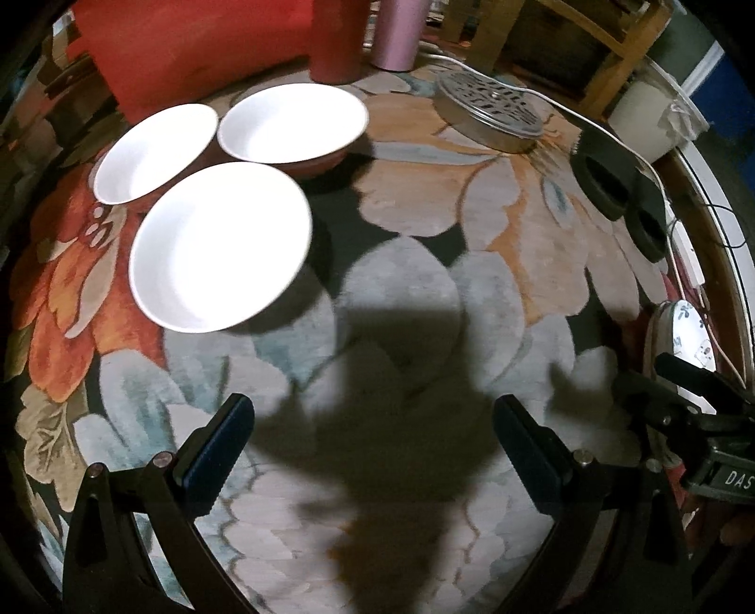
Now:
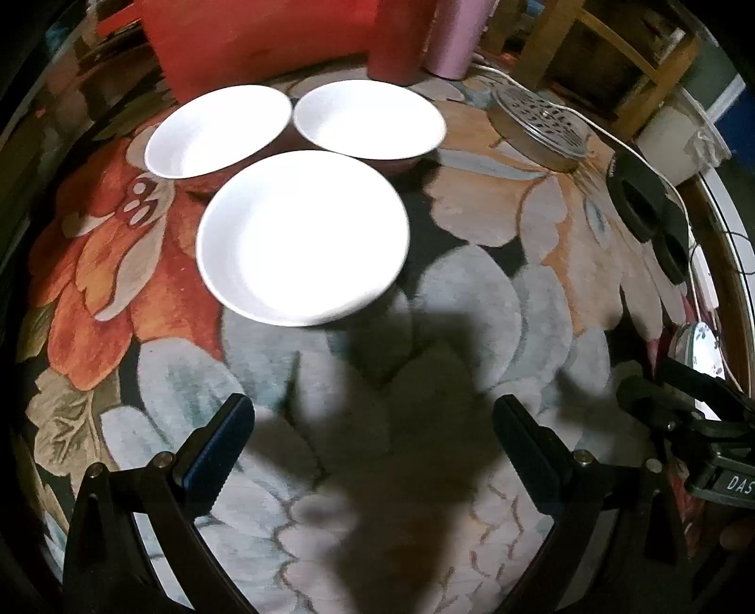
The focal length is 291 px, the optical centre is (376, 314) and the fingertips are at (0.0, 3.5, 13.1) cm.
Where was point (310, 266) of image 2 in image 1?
[232, 273]
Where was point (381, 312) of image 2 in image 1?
[304, 313]
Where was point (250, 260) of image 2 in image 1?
[183, 273]
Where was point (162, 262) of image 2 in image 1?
[115, 280]
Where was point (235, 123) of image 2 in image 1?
[172, 143]
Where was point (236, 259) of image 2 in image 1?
[168, 274]
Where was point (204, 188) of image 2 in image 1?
[144, 209]
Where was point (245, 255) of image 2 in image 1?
[178, 269]
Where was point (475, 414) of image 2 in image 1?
[408, 413]
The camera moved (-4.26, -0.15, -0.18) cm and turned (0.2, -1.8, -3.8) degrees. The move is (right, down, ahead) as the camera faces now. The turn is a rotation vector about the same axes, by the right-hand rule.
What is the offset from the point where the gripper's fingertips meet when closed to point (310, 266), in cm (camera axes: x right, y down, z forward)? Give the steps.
In image 1: (232, 273)
Lens distortion: too large to triangulate
Depth by eye ≈ 16.5 cm
Right of the camera = (x - centre x) * depth / focal length = (310 - 376) * 16.5 / 291 = -3.7 cm
Down from the camera = (y - centre y) * depth / focal length = (266 - 314) * 16.5 / 291 = -2.7 cm
From the fingertips = (right, down, depth) - fingertips = (-3.7, -2.7, 16.5) - (0.0, 3.5, 13.1) = (-3.7, -6.2, 3.4) cm
If I closed now, would that point be between the fingertips? no
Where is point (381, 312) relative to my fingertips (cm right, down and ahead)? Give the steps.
In image 1: (304, 313)
Lens distortion: small
Without the rotation = (304, 313) rotated by (-0.2, 1.8, 3.8) degrees = (314, 310)
Parallax in x = 314 - 381 = -67 px
Pixels from centre = 314 - 376 = -62 px
Depth = (focal length * move right - pixels from centre * move ahead) / parallax = (291 * (-4.26) - (-62) * (-0.18)) / (-67) = (-1239.66 - 11.16) / (-67) = -1250.82 / (-67) = 18.7 cm
Right of the camera = (x - centre x) * depth / focal length = (381 - 376) * 18.7 / 291 = 0.3 cm
Down from the camera = (y - centre y) * depth / focal length = (312 - 314) * 18.7 / 291 = -0.1 cm
From the fingertips = (right, down, depth) - fingertips = (0.3, -0.1, 18.7) - (0.0, 3.5, 13.1) = (0.3, -3.6, 5.6) cm
If I closed now, would that point be between the fingertips? no
